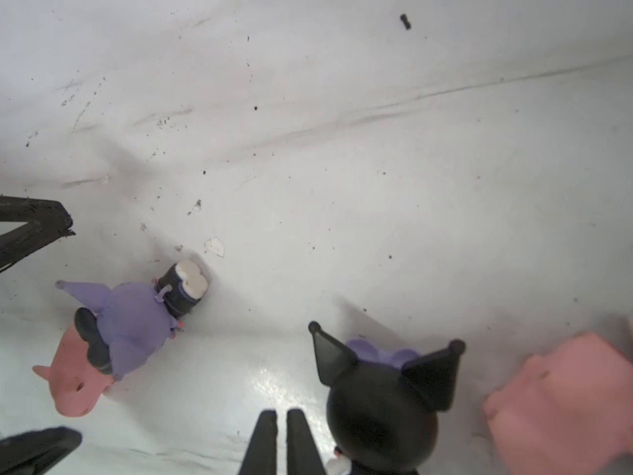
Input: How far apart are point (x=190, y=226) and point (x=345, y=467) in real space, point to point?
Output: Approximately 12.9 cm.
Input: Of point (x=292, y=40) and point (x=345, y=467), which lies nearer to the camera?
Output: Point (x=345, y=467).
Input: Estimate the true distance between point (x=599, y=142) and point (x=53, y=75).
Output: Approximately 32.0 cm.
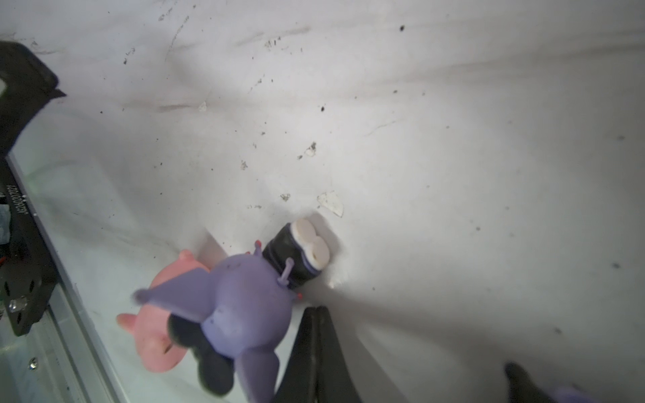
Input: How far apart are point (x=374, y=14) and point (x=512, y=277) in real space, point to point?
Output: Approximately 10.6 cm.
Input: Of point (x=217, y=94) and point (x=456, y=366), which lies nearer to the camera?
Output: Point (x=456, y=366).
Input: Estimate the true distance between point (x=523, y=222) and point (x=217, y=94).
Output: Approximately 14.6 cm.
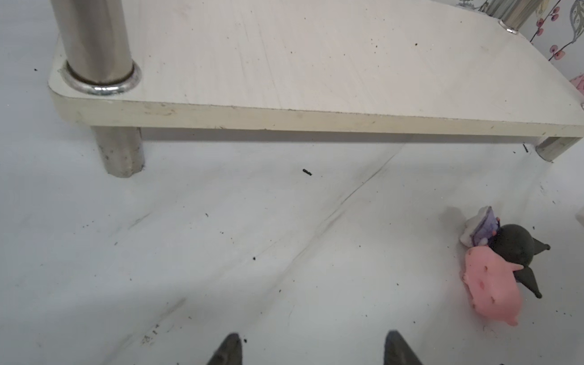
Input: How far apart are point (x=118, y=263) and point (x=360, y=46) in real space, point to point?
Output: Approximately 21.8 cm.
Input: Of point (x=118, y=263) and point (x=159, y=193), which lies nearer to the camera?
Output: Point (x=118, y=263).
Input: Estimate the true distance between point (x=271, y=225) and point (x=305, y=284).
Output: Approximately 4.2 cm.
